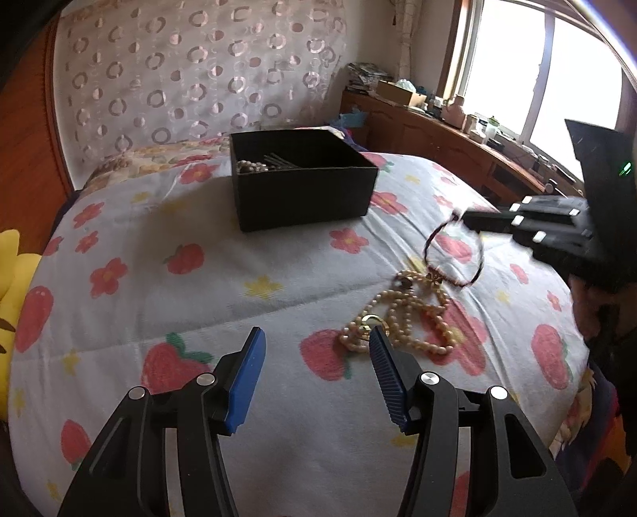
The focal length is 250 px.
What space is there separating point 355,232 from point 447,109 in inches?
68.54

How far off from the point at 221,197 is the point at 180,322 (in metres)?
0.156

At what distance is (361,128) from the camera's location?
169.0 centimetres

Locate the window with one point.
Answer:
(518, 80)

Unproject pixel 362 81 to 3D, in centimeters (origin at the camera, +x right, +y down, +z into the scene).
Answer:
(37.9, -163.0, 161.8)

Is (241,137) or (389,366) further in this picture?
(241,137)

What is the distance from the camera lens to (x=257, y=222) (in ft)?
0.680

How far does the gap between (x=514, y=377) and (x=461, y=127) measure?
1765mm

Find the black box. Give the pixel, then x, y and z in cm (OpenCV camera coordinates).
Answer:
(303, 199), at (-1.3, -6.1, 20.5)

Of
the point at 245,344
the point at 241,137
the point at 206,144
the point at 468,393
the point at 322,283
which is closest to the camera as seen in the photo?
the point at 468,393

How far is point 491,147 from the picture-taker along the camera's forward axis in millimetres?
1099

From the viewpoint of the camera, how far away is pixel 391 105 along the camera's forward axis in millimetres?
1442

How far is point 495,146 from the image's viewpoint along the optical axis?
3.648 feet

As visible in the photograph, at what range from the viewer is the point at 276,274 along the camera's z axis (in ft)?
0.599

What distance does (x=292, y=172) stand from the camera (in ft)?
0.596

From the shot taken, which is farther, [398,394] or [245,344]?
[245,344]

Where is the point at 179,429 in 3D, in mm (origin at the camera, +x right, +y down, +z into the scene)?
(-38, 44, 49)

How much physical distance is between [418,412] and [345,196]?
19.2 centimetres

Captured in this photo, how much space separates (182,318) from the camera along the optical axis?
0.145m

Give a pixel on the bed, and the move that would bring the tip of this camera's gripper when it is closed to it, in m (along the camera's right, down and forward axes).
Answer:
[223, 286], offset (-0.068, -0.023, 0.037)
